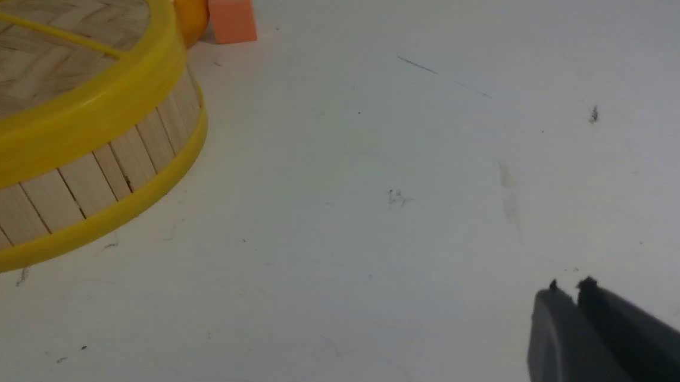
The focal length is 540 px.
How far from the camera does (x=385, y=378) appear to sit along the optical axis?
234 millimetres

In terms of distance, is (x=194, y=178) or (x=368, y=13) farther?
(x=368, y=13)

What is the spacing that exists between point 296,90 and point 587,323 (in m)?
0.34

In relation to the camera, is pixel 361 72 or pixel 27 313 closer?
pixel 27 313

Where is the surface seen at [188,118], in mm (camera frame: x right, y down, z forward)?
(-96, -46, 349)

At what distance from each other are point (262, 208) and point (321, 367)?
4.40 inches

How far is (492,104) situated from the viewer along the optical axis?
379 mm

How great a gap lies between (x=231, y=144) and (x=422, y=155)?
0.423 ft

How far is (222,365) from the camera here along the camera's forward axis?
247 millimetres

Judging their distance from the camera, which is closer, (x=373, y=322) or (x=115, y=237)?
(x=373, y=322)

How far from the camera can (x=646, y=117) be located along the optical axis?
353 mm

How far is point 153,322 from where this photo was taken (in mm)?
267

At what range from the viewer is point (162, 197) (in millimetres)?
334

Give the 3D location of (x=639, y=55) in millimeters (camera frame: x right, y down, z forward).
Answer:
(230, -105, 411)

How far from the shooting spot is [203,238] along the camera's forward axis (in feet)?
1.01

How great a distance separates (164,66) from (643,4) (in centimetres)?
41.0

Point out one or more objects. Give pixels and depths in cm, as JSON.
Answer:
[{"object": "lid", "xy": [58, 65], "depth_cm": 29.1}]

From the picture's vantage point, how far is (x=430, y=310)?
0.26 metres
